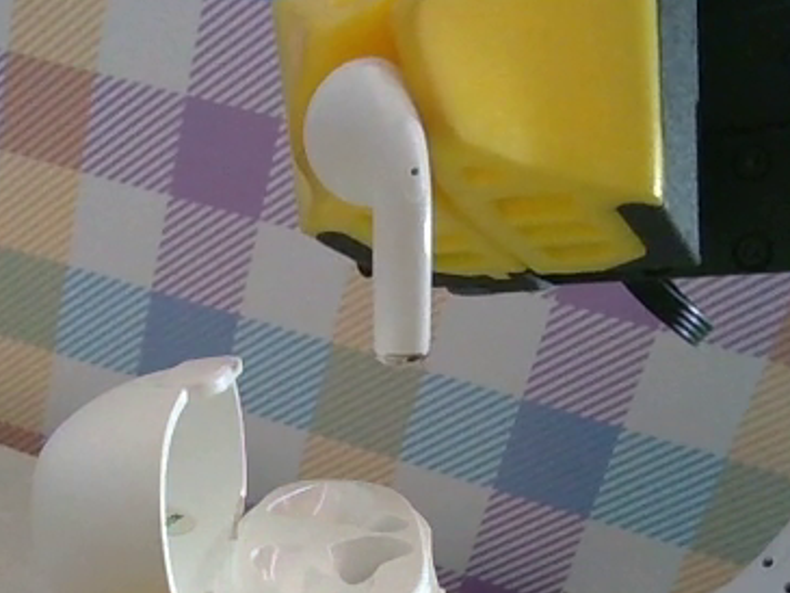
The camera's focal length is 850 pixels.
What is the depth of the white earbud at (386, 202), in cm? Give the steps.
Real size: about 2.9 cm
Edge pixels: (339, 67), (430, 327)
Size in the image = sqrt((430 - 339)^2 + (327 - 67)^2) = 275 px
Depth = focal length * real size / size in the image = 850 * 2.9 / 275 = 9.0 cm
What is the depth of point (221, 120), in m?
0.741
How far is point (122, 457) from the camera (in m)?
0.072
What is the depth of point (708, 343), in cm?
69.2
